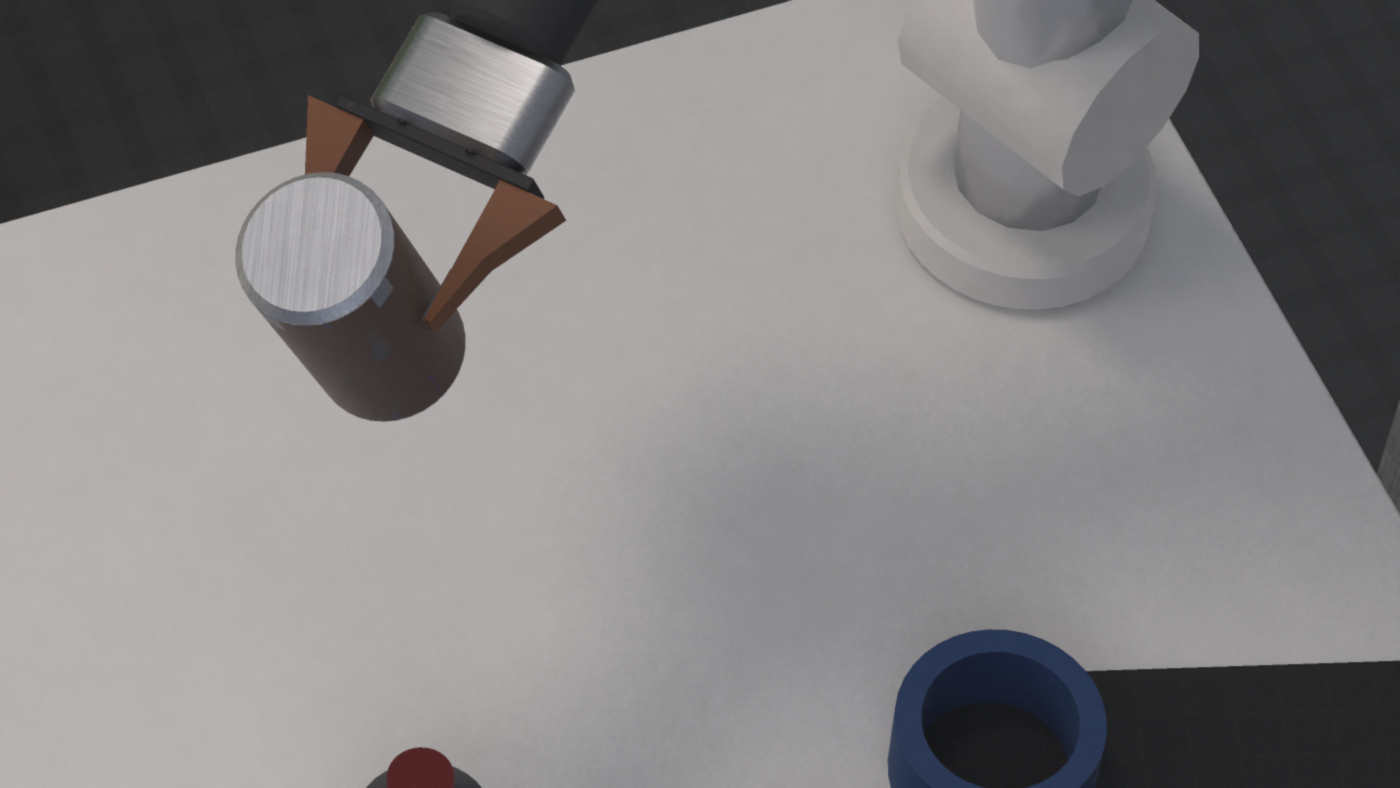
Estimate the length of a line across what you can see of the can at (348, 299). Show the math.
Actual size ≈ 6.4 cm
Endpoints: (286, 343), (416, 252)
Size in the image = √((416 - 286)² + (343 - 252)²) = 159 px
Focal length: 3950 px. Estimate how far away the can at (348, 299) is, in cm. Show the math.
Depth = focal length × actual size / size in the image = 3950 × 6.4 / 159 = 159.0 cm
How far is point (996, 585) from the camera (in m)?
1.99
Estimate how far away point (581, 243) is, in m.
2.10
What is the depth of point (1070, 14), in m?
1.92
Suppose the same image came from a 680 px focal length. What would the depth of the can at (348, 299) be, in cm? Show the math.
Depth = focal length × actual size / size in the image = 680 × 6.4 / 159 = 27.4 cm
